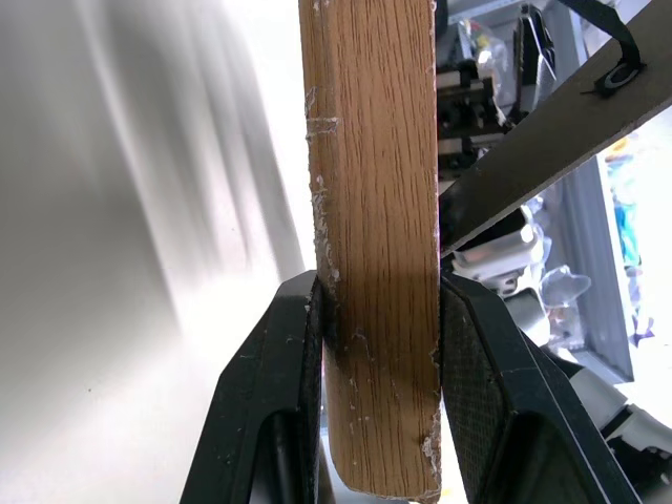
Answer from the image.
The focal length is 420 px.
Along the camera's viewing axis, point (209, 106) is 0.246 meters out.
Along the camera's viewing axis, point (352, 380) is 0.087 meters out.
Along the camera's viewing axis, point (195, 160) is 0.215 meters out.
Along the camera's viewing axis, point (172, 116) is 0.198 meters out.
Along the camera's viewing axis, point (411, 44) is 0.080 meters out.
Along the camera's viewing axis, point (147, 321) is 0.159 meters out.
